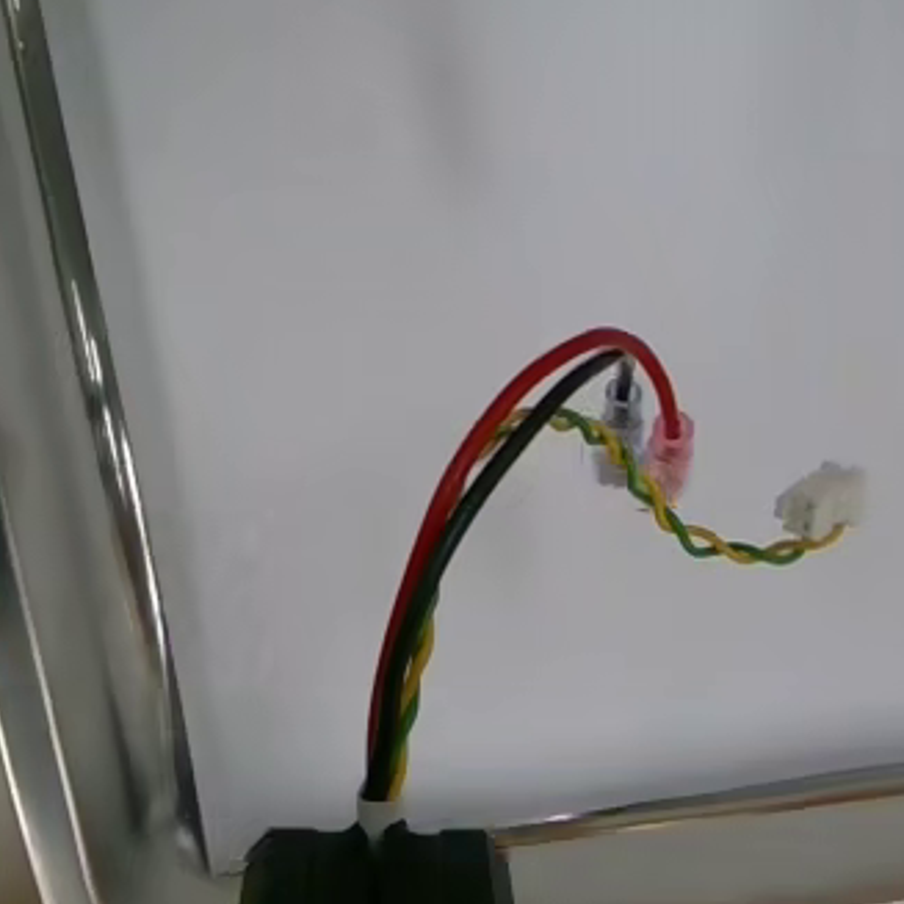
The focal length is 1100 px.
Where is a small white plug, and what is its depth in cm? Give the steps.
Pixel: (827, 501)
Endpoints: (783, 522), (865, 481)
Apparent span = sqrt((865 - 783)^2 + (522 - 481)^2) = 92 px
Real span: about 1.8 cm
Depth = focal length * real span / apparent span = 1100 * 1.8 / 92 = 21.5 cm
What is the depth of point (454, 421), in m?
0.209
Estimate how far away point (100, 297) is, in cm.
20.2
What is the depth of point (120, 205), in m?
0.198
